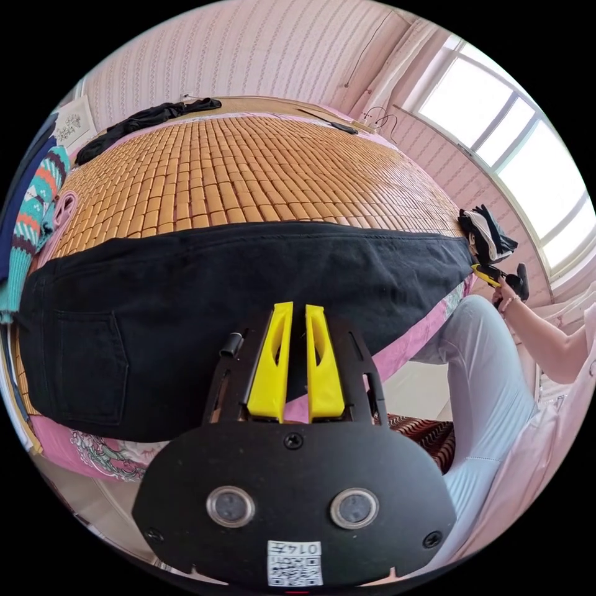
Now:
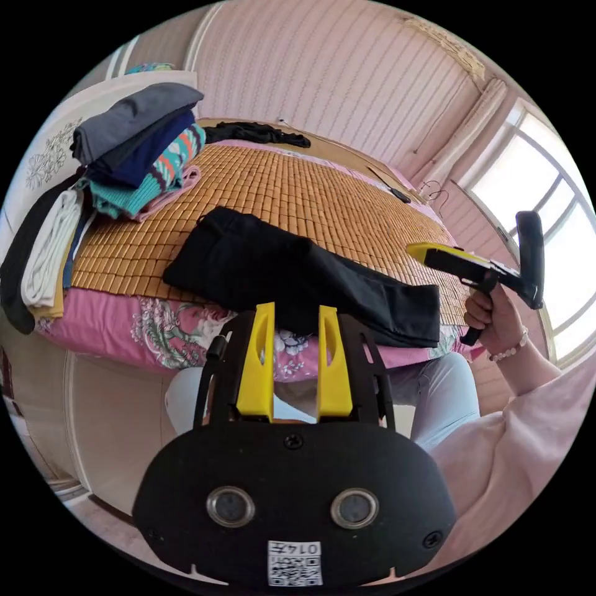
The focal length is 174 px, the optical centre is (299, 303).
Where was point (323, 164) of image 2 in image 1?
[239, 116]
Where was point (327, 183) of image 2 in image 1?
[246, 131]
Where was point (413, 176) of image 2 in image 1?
[351, 109]
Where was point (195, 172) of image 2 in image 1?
[70, 198]
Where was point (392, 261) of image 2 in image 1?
[367, 203]
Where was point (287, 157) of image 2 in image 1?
[191, 123]
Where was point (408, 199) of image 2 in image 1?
[354, 130]
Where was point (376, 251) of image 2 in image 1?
[341, 194]
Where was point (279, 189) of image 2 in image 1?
[176, 160]
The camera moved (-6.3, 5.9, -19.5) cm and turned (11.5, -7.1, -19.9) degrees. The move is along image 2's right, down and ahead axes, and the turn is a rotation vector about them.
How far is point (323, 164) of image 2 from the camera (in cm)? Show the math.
Same point in image 1: (239, 116)
Lens distortion: too large to triangulate
Estimated depth ≈ 89.0 cm
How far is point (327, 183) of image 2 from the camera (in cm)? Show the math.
Same point in image 1: (246, 131)
Lens distortion: too large to triangulate
Estimated depth ≈ 74.4 cm
